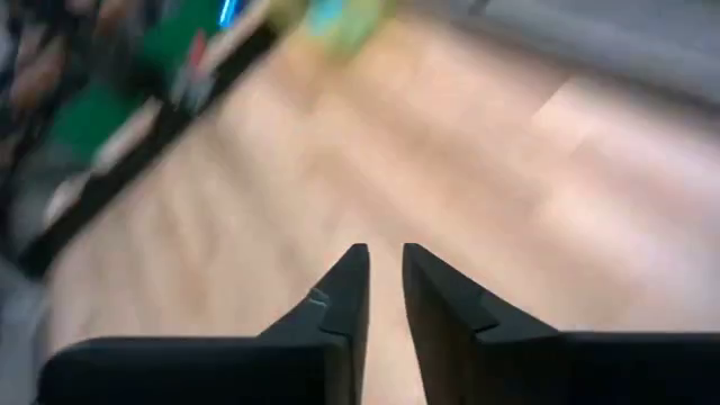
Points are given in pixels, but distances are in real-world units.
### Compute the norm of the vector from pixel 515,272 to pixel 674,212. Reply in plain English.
The real-world distance between pixel 515,272 and pixel 674,212 is approximately 12.5 cm.

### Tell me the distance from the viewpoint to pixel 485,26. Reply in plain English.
The distance between the camera and pixel 485,26 comes out to 46.3 cm.

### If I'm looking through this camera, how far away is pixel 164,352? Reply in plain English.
In camera coordinates, pixel 164,352 has a depth of 3.4 cm.

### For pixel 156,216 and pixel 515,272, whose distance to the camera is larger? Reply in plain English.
Of pixel 156,216 and pixel 515,272, the more remote from the camera is pixel 156,216.

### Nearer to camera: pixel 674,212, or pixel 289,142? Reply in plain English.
Checking pixel 674,212 against pixel 289,142, the one with less depth is pixel 674,212.

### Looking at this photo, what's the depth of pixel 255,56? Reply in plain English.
Pixel 255,56 has a depth from the camera of 69.2 cm.

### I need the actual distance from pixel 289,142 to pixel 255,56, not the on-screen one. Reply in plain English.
Pixel 255,56 lies at a distance from pixel 289,142 of about 26.4 cm.

